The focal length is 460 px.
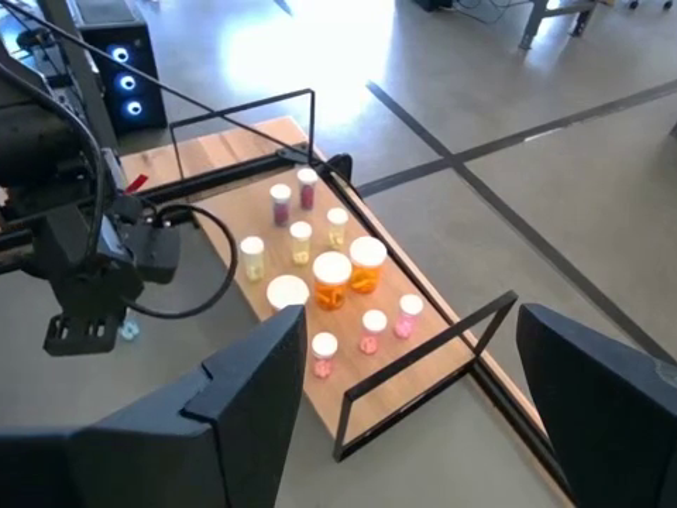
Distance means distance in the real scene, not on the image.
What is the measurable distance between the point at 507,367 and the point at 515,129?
1520 millimetres

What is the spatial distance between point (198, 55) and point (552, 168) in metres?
2.065

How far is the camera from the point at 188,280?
654 mm

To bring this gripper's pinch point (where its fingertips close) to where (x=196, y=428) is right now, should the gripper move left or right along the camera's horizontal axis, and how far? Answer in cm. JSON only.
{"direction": "left", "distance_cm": 3.8}

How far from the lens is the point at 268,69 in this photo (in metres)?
2.702

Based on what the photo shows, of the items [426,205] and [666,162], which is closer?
[426,205]

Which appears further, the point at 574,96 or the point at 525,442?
the point at 574,96

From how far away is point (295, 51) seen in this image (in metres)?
2.873

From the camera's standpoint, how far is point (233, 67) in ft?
8.773

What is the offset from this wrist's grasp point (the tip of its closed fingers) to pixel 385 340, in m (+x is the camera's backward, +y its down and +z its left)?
(-0.451, 0.087, -0.038)

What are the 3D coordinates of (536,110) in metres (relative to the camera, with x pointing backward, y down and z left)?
(-2.642, -0.851, -1.177)

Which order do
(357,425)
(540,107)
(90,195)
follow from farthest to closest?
(540,107)
(357,425)
(90,195)

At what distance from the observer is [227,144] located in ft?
2.702

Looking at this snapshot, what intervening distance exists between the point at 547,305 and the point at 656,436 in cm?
180.9

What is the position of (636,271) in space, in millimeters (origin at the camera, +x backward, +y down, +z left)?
(-1842, 74, -1263)

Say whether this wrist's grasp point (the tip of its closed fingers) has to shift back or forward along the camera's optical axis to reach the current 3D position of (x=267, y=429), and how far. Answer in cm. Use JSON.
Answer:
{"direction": "back", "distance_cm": 2.8}

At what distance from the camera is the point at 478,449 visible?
0.526m

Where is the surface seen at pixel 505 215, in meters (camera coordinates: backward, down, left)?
(-2.018, -0.175, -0.752)

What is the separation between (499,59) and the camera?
9.926ft

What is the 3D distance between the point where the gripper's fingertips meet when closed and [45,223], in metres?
0.344

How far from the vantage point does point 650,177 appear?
2279 mm

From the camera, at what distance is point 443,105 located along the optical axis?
2602 mm

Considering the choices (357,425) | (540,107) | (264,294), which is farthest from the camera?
(540,107)

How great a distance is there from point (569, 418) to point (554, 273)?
1923 mm

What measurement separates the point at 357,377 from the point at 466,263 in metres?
1.379

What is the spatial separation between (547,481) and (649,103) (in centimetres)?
312.6

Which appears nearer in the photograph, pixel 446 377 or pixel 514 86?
pixel 446 377
